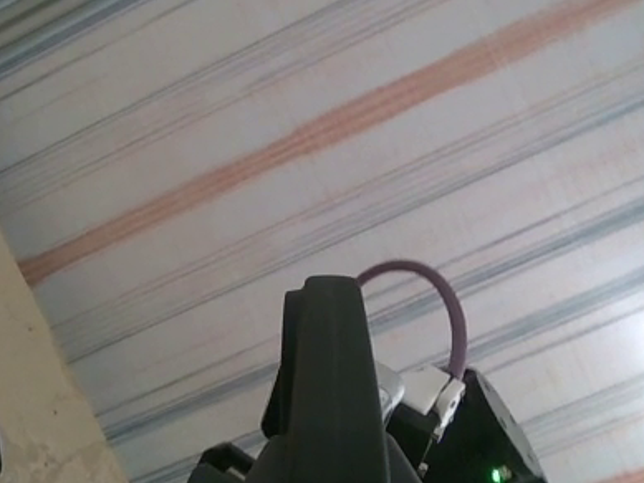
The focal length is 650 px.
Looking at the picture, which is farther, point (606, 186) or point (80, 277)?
point (80, 277)

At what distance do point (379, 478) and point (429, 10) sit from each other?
0.697m

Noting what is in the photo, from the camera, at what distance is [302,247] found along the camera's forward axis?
29.36 inches

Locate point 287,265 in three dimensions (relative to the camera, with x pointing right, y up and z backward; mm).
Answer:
(-40, -28, -750)

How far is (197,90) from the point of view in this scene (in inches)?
28.60

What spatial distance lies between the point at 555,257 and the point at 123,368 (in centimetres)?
52.5

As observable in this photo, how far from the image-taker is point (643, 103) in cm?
70.0

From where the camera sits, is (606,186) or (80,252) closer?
(606,186)

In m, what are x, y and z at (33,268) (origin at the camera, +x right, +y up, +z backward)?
(-0.346, -0.033, -0.769)

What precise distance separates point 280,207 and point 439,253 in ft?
0.619

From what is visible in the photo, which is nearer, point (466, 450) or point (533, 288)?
point (466, 450)

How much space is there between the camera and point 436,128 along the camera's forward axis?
28.23 inches

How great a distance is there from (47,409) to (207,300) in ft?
0.687

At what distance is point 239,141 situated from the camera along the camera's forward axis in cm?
73.2

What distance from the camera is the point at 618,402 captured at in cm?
74.9

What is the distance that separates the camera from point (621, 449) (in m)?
0.757

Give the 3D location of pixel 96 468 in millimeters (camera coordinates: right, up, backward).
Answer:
(-239, -242, -681)

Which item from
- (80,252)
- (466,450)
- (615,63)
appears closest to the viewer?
(466,450)

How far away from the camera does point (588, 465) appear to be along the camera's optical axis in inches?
30.03

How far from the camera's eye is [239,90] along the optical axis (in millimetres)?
724

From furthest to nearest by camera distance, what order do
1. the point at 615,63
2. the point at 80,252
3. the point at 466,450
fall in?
the point at 80,252, the point at 615,63, the point at 466,450

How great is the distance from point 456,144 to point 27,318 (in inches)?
19.63

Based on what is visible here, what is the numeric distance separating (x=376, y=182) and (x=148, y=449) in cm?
42.9
